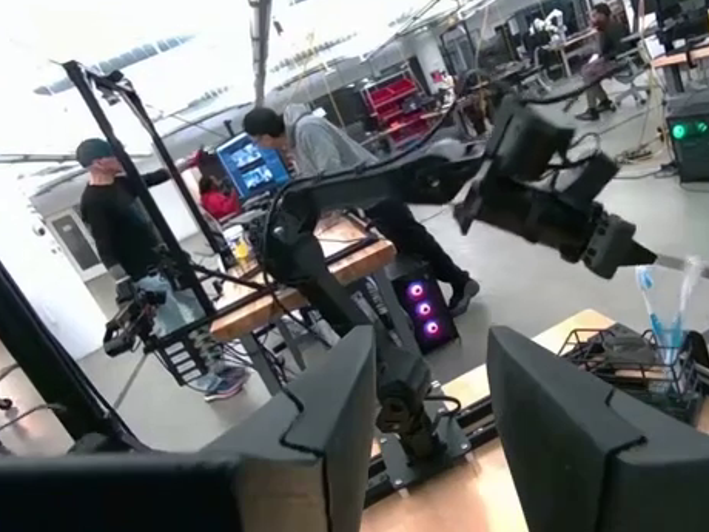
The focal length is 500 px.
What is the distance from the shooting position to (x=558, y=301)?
2.702 m

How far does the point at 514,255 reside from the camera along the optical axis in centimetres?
353.7

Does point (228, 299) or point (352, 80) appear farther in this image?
point (352, 80)

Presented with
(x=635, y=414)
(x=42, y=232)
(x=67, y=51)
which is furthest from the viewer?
(x=42, y=232)

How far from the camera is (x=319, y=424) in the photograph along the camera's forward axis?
6.4 centimetres

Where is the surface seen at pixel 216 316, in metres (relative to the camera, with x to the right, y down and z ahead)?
(-0.540, 0.200, 2.024)

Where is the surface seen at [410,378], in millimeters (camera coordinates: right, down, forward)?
(79, 155, 689)

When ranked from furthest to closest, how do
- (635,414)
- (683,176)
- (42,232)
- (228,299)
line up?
(42,232) > (683,176) > (228,299) > (635,414)

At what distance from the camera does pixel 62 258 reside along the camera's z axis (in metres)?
5.354

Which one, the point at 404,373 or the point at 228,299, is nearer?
the point at 404,373

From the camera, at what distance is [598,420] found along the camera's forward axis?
0.064m

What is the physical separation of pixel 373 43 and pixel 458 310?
3539 millimetres

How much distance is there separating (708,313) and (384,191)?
2083 mm

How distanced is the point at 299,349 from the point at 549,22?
437.4cm

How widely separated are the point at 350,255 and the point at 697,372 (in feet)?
5.002

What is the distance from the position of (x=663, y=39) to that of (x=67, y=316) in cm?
583.6

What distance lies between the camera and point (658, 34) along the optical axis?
10.634 ft

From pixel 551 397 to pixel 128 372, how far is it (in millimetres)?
5048

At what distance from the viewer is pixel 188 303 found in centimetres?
209.3

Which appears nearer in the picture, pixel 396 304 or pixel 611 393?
pixel 611 393

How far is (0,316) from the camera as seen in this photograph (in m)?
0.598

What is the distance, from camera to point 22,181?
5.151 m

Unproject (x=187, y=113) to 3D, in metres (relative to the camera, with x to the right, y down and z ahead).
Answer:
(-1.674, -1.539, 5.157)
